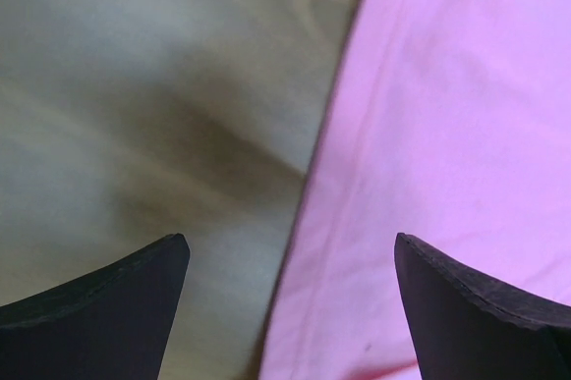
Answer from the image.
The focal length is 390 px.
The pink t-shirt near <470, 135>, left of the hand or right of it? Right.
